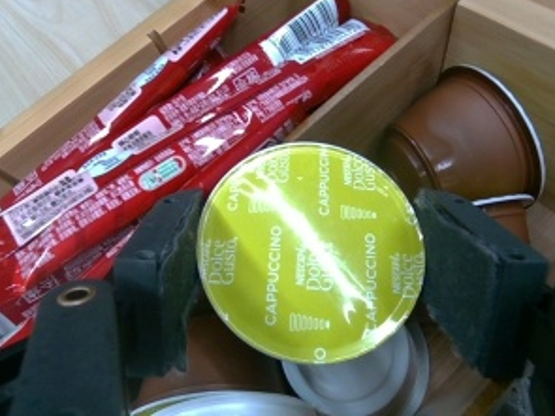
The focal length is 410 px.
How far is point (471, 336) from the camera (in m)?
0.072
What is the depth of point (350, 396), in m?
0.109
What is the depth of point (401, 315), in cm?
8.1
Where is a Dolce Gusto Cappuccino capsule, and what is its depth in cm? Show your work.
Pixel: (313, 251)
Edges: (198, 253), (424, 253)
Apparent size = 424 - 198 = 226 px
Actual size ≈ 4.7 cm
Distance from the camera = focal length × actual size / apparent size = 410 × 4.7 / 226 = 8.5 cm
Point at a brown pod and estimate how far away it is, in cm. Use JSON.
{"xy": [461, 147], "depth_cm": 11.9}
